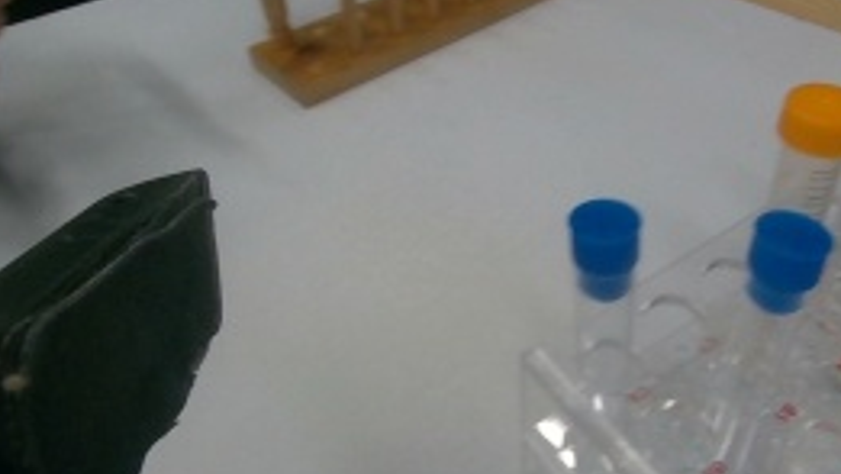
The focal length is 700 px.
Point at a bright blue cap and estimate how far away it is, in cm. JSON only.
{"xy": [791, 240], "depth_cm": 14.8}
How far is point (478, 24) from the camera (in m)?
0.472
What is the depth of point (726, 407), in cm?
17.2
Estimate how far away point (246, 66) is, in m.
0.452
